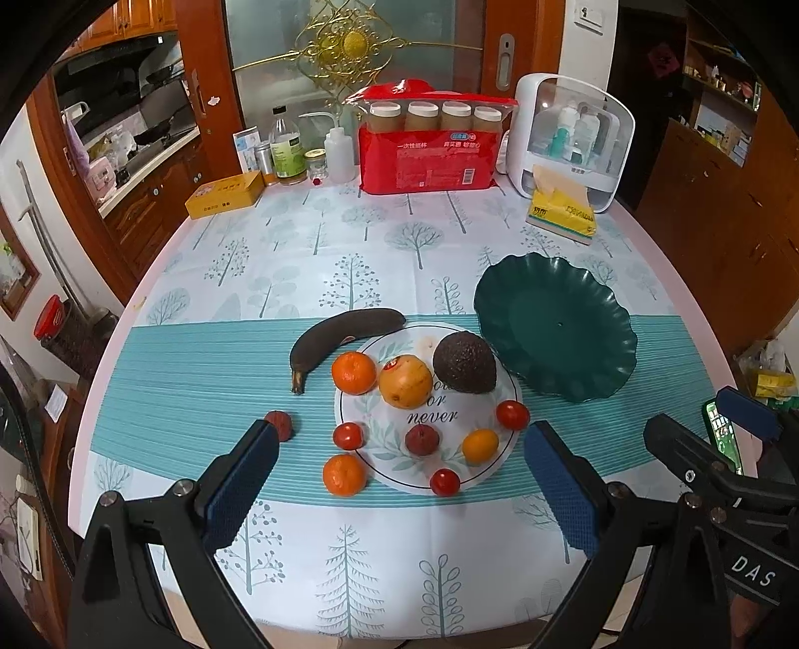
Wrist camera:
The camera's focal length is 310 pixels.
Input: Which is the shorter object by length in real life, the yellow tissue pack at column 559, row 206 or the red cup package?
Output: yellow tissue pack
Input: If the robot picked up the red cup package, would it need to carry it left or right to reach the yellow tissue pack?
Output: right
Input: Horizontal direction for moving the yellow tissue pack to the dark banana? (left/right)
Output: left
